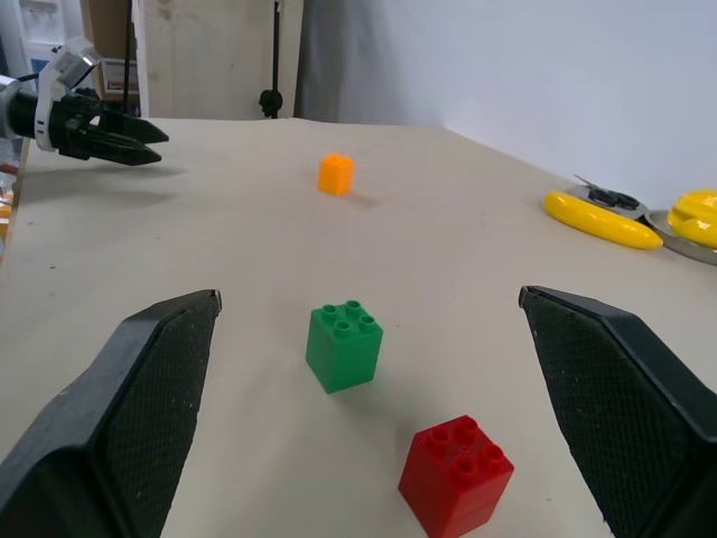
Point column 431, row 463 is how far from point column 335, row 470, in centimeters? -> Just about 5.5 cm.
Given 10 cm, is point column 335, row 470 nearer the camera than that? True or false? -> false
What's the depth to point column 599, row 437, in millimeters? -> I'd say 72 mm.
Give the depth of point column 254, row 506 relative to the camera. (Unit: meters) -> Somewhere near 0.187 m.
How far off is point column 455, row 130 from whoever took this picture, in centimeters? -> 107.7 cm from the camera.
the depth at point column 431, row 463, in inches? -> That's 7.0 in.
